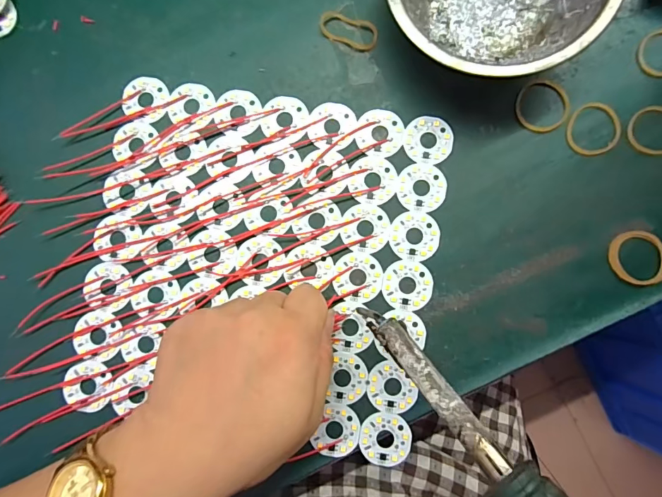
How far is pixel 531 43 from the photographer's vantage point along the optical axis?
0.828ft

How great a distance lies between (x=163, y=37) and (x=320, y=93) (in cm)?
11.3

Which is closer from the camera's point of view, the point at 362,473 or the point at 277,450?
the point at 277,450

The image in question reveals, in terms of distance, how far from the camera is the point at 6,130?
0.267 metres

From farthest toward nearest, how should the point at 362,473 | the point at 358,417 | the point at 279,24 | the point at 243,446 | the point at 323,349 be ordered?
1. the point at 362,473
2. the point at 279,24
3. the point at 358,417
4. the point at 323,349
5. the point at 243,446

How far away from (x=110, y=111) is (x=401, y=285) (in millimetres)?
218

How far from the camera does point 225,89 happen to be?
26.3 centimetres

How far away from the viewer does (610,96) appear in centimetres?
25.4

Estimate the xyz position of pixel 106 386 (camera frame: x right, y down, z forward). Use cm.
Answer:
(-13.9, 8.5, 24.9)

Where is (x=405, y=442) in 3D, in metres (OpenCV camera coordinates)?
(0.044, 0.116, 0.240)

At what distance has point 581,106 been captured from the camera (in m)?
0.253

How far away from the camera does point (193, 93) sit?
0.262 m

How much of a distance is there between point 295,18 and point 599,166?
0.216 meters

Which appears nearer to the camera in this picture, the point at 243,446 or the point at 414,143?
the point at 243,446

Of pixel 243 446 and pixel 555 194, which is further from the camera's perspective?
pixel 555 194

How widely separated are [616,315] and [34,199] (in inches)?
14.70

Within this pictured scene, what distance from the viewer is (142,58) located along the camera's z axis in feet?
0.874

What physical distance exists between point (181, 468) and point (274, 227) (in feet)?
0.452

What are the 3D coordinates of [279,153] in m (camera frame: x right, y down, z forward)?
(-0.033, -0.061, 0.257)

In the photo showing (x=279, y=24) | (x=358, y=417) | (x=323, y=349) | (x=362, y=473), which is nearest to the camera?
(x=323, y=349)

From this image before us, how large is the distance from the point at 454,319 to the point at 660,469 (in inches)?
40.76

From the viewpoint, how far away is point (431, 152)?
9.99 inches

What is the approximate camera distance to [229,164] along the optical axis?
0.848 feet
